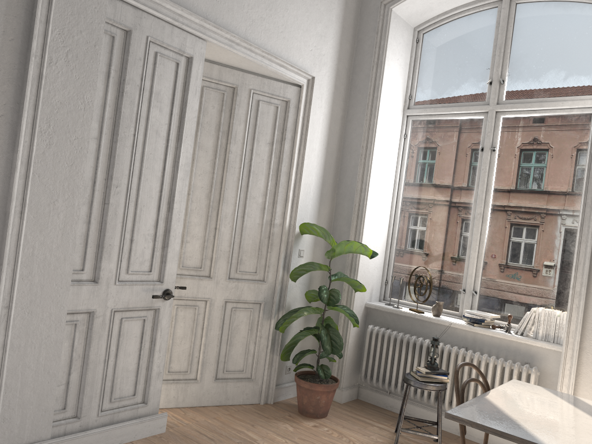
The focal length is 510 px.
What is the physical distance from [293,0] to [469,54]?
1766 mm

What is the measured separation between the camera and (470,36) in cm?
485

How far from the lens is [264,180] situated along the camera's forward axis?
442cm

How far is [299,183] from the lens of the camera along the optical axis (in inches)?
179

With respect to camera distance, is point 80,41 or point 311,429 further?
point 311,429

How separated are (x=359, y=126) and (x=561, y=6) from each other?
77.4 inches

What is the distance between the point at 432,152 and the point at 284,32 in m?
1.83

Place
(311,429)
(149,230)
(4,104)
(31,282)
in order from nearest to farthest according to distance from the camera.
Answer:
1. (4,104)
2. (31,282)
3. (149,230)
4. (311,429)

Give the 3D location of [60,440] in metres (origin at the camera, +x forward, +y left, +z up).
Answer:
(3.07, 1.41, -1.28)

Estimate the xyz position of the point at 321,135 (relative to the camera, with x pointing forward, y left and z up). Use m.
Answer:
(4.77, -0.23, 0.85)

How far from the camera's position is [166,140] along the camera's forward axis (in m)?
3.52

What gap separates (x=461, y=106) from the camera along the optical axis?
15.8 feet

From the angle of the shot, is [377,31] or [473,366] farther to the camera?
[377,31]

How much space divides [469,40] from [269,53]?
2045 millimetres

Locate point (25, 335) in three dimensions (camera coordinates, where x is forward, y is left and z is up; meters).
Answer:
(2.88, 1.52, -0.61)

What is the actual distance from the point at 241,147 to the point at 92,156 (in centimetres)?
142

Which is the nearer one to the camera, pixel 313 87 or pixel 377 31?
pixel 313 87

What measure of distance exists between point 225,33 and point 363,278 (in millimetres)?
2512

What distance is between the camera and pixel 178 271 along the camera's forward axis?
412cm

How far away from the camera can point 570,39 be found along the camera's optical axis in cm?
430

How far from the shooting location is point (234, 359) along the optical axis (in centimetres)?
438

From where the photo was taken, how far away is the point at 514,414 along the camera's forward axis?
257cm

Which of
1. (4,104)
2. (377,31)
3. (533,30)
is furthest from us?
(377,31)
